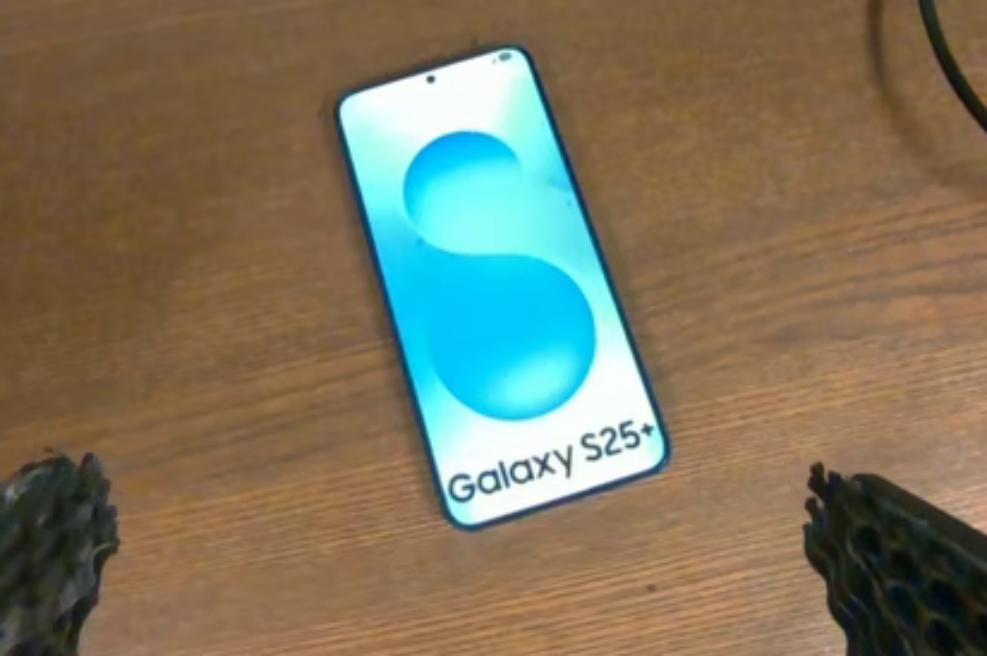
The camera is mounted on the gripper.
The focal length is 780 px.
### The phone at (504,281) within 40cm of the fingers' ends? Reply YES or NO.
YES

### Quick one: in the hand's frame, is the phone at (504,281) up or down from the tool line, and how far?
5.9cm down

